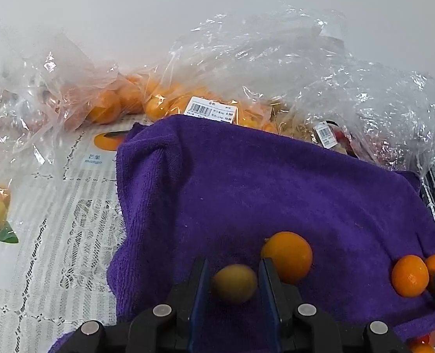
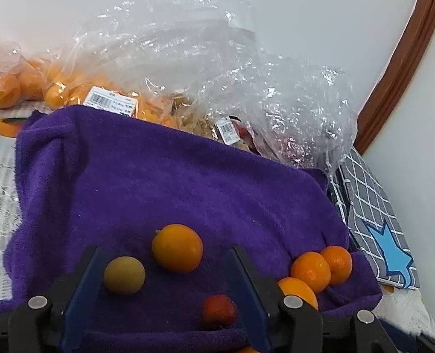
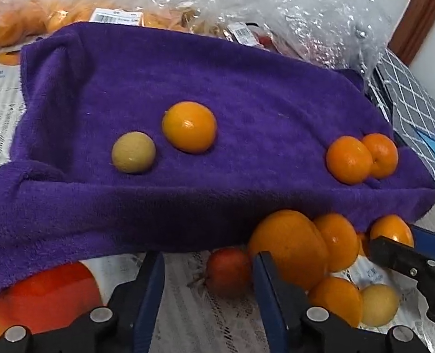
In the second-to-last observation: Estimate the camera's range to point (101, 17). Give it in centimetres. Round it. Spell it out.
twenty-seven centimetres
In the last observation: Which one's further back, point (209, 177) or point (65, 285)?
point (209, 177)
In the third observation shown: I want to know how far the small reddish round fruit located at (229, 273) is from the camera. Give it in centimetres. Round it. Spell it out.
thirteen centimetres
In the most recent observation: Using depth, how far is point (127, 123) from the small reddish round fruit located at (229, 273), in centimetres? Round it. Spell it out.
thirteen centimetres
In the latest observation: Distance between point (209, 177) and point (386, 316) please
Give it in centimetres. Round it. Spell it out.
fourteen centimetres
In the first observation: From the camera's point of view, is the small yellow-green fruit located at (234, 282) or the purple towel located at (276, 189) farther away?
the purple towel
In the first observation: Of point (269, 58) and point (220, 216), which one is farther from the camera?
point (269, 58)
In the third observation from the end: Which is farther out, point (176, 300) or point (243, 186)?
point (243, 186)
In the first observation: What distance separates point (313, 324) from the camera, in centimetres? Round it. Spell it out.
six centimetres
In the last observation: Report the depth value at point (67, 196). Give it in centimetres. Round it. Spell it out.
ten centimetres
